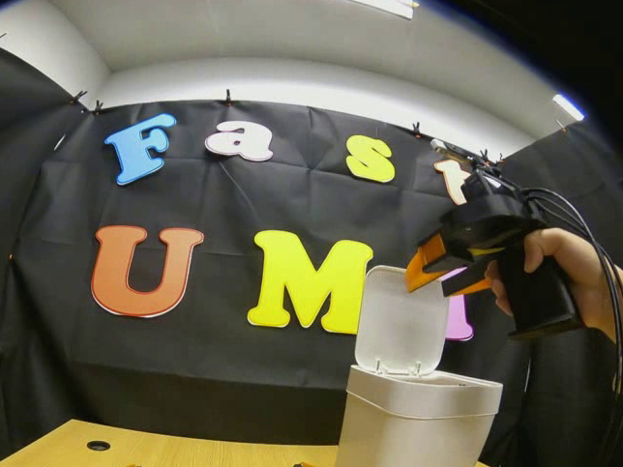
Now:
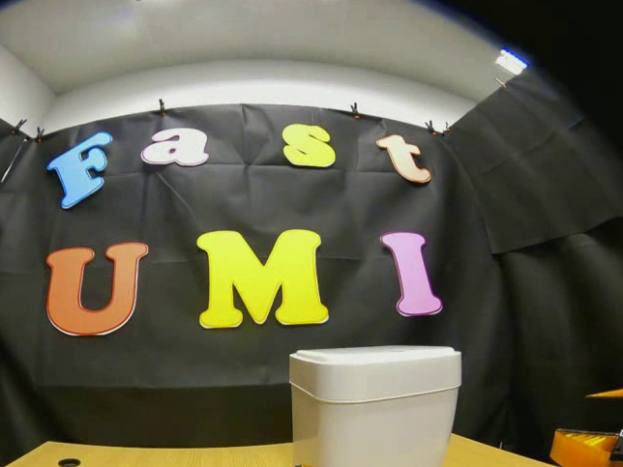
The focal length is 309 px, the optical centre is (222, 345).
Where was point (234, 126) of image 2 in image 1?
[300, 127]
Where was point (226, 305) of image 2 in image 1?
[276, 304]
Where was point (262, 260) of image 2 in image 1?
[315, 265]
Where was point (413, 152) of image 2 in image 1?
[467, 179]
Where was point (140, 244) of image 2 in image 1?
[196, 231]
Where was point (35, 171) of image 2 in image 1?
[90, 143]
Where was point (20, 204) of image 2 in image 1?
[72, 175]
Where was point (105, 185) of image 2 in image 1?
[165, 167]
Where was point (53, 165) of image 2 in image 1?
[111, 140]
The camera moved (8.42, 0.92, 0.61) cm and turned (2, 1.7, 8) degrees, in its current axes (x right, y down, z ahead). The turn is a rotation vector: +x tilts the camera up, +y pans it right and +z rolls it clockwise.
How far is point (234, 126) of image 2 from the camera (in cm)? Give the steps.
Same point in image 1: (300, 127)
Lens distortion: too large to triangulate
Depth ≈ 81.5 cm
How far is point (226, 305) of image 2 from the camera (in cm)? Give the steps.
Same point in image 1: (276, 304)
Lens distortion: small
Corrected for the turn = (276, 304) rotated by (-2, -1.7, -8) degrees = (261, 309)
Parallax in x = 261 - 226 = 35 px
Pixels from centre = 261 - 222 = 39 px
Depth = (focal length · move right - pixels from centre · move ahead) / parallax = (309 · 8.42 - 39 · 0.61) / 35 = (2601.78 - 23.79) / 35 = 2577.99 / 35 = 73.7 cm
